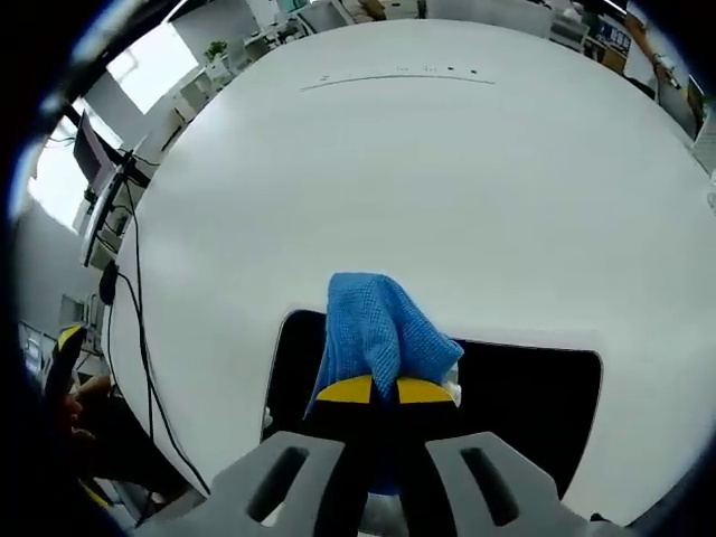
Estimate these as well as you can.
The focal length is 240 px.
Determine whether the crumpled blue cleaning cloth @ (x=378, y=332) is positioned at a distance of less than 5.8 centimeters from the camera. Write 1 for yes and 0 for no.
0
What's the camera depth reading for the spot at (x=491, y=273) in cm?
13.8 centimeters
Check which of the spot at (x=228, y=229) and the spot at (x=533, y=256) is farther from the camera.
the spot at (x=228, y=229)
Let me know the depth of the spot at (x=313, y=380). Give it in cm.
13.6 centimeters
How far is the spot at (x=303, y=223) from where the picture was taken in cm?
18.2 centimeters
distance camera the spot at (x=552, y=190)
Give it in cm.
14.6 centimeters
What's the distance to the spot at (x=237, y=292) from the camera position in cm?
17.5 centimeters
